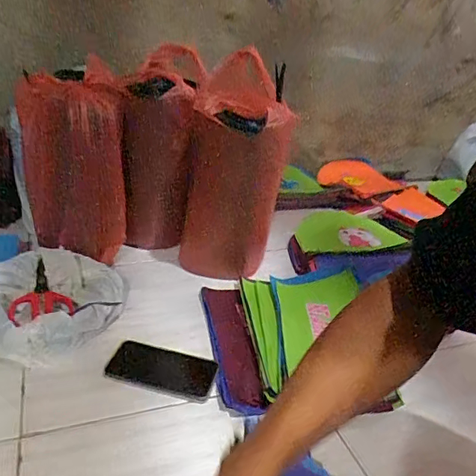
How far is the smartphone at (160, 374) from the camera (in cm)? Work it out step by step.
Edges: (110, 358), (213, 384)
Physical span parallel to the image plane ≈ 16.0 cm
Apparent span = sqrt((213 - 110)^2 + (384 - 358)^2) = 106 px
Focal length ≈ 460 px
Depth = focal length * physical span / apparent span = 460 * 16.0 / 106 = 69.4 cm
